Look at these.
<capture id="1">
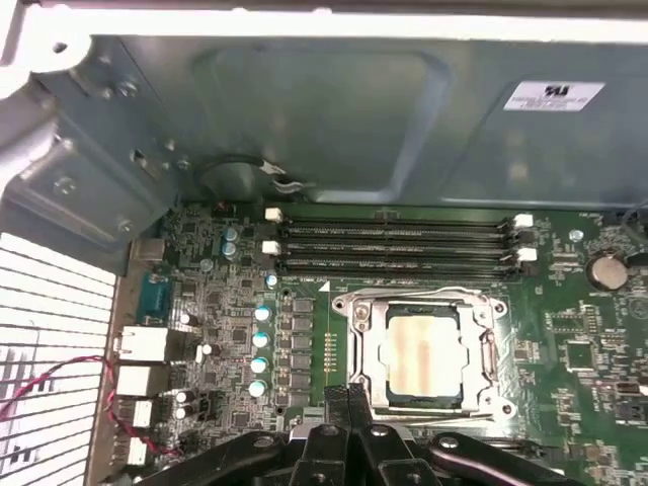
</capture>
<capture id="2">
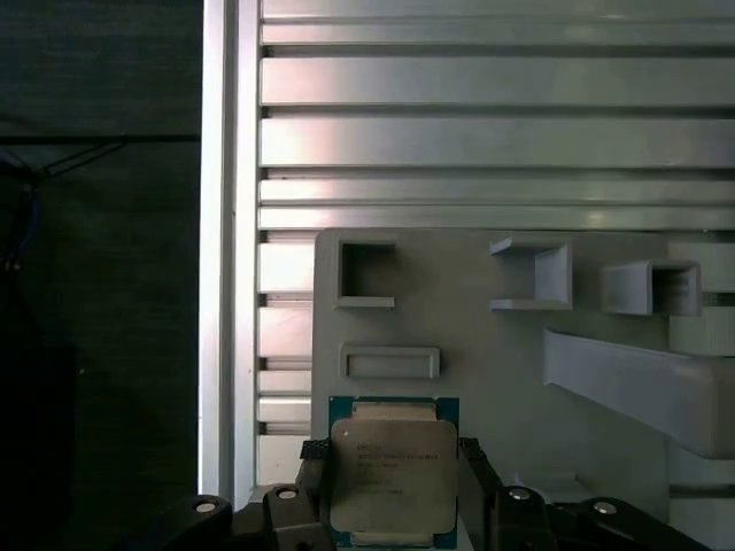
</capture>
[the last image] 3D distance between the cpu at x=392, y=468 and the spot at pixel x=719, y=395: 104 mm
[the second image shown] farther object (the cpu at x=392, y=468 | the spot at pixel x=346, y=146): the spot at pixel x=346, y=146
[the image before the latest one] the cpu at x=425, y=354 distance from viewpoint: 222 mm
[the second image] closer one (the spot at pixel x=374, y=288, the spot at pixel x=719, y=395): the spot at pixel x=719, y=395
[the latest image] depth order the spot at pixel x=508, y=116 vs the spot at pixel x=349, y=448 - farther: the spot at pixel x=508, y=116
